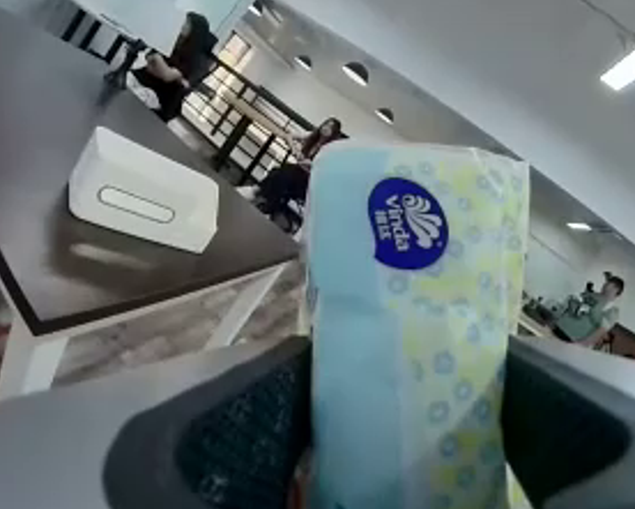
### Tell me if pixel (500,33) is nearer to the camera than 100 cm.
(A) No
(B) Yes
A

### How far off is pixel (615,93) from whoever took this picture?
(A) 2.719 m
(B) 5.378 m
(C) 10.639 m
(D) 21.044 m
A

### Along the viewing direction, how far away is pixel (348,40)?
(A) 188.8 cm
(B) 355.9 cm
B

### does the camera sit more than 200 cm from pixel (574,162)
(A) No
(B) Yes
B

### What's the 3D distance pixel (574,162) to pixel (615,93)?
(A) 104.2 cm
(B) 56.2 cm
A

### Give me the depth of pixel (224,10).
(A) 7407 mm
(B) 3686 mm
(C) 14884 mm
B

